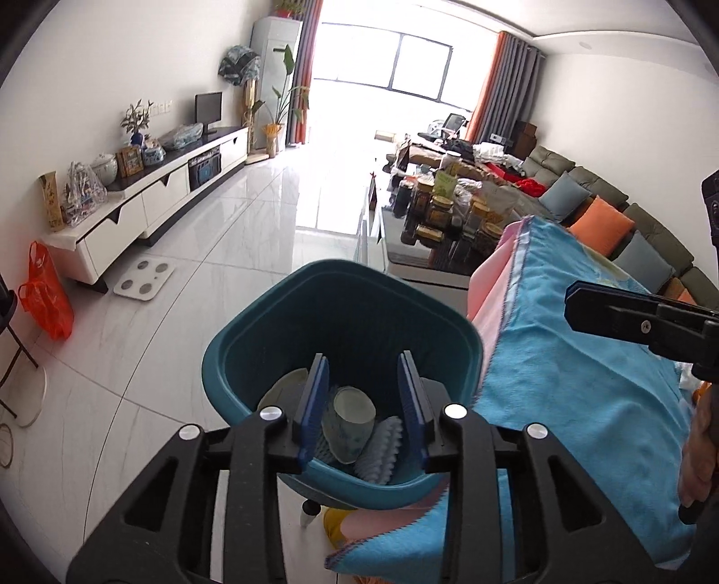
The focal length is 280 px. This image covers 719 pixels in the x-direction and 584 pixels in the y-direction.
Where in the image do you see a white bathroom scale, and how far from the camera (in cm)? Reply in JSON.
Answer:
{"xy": [144, 279], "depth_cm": 105.3}

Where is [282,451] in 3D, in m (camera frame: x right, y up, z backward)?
(-0.021, -0.043, -0.061)

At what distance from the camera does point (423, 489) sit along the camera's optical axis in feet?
0.406

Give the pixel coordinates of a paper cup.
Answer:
(351, 418)

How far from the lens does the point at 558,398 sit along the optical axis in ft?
0.427

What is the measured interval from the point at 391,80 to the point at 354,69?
0.661m

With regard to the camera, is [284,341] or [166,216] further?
[166,216]

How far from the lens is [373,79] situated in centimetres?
374.2

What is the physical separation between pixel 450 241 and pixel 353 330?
2.654 ft

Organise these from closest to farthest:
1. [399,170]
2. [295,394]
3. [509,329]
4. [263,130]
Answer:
[295,394] < [509,329] < [399,170] < [263,130]

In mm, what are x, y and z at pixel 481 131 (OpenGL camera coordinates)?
(1543, 2066, -2950)

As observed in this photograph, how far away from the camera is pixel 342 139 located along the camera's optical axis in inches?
156.06

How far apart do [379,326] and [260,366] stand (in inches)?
5.27

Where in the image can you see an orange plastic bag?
[45,297]

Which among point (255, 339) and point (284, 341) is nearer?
point (255, 339)

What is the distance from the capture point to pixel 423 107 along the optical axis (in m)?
4.000

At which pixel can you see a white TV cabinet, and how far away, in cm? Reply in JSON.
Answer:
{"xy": [148, 202], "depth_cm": 113.0}

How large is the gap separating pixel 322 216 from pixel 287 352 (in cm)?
169.1

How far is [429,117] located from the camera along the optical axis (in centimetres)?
408.5

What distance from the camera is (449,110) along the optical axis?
13.094ft

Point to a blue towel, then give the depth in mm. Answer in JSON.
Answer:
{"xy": [584, 360], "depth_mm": 160}

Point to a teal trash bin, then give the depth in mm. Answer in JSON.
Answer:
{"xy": [279, 315], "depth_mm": 240}

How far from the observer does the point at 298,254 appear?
146.0 cm
